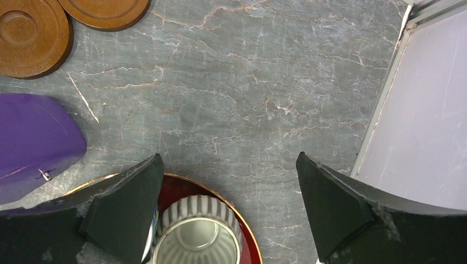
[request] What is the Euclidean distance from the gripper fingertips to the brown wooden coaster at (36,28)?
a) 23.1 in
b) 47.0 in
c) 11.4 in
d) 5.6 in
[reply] c
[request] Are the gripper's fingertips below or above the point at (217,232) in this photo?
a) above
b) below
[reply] a
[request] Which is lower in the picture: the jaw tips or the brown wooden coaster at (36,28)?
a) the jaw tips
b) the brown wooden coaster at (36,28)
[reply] a
